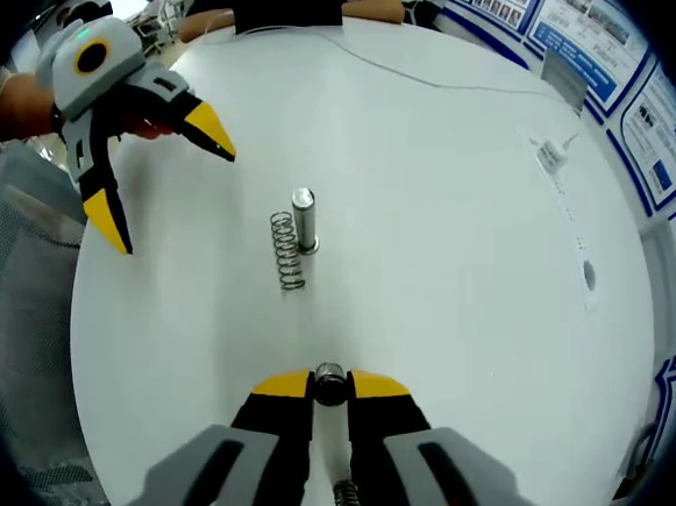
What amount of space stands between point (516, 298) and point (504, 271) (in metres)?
0.026

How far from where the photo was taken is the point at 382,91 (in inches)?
9.77

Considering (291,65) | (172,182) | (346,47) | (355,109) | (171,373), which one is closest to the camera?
(171,373)

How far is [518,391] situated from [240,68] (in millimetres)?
494

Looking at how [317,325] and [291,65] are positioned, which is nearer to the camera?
[317,325]

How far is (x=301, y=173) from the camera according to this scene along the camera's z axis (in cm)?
19.1

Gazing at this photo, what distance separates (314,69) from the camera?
260 millimetres

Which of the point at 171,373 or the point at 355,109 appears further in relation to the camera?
the point at 355,109

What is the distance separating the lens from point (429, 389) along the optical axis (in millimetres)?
140

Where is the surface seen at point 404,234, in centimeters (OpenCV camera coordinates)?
(4.9, -1.4, 17.9)

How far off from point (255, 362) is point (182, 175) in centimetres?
17.2

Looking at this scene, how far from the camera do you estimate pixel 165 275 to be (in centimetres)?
15.1

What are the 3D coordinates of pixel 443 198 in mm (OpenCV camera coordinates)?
(92, -47, 195)

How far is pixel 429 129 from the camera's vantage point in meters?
0.228

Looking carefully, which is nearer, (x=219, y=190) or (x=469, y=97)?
(x=219, y=190)

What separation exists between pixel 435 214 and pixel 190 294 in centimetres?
19.7

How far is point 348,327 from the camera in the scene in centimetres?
15.1

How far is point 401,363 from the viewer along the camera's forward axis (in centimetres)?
14.5

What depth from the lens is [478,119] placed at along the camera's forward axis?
0.254 m

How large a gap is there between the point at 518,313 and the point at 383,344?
12.6cm

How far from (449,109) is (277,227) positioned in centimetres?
26.0

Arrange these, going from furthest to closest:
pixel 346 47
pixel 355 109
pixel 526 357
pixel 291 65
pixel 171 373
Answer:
pixel 346 47
pixel 291 65
pixel 355 109
pixel 526 357
pixel 171 373

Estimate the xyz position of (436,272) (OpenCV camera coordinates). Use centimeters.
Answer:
(7.3, 1.4, 17.0)
